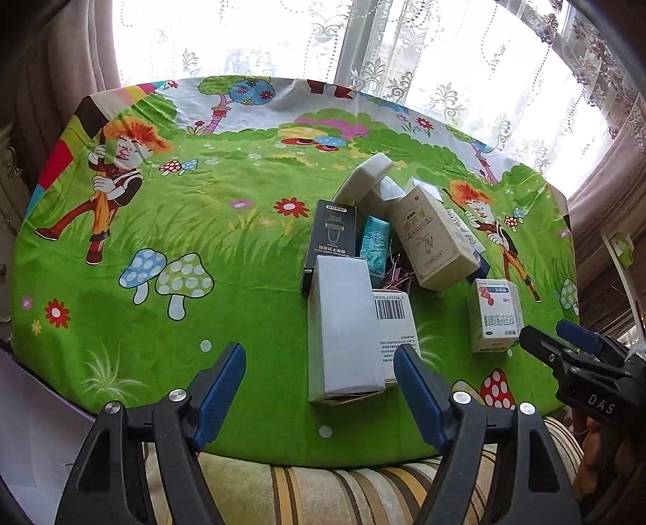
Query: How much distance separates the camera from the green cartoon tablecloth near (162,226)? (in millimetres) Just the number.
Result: 230
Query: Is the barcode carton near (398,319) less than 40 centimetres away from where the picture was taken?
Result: yes
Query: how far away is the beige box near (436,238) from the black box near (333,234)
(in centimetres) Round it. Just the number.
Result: 10
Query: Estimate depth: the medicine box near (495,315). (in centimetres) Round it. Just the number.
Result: 19
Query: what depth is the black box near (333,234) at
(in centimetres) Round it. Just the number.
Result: 21
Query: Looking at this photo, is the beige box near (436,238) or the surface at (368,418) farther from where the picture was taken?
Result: beige box near (436,238)
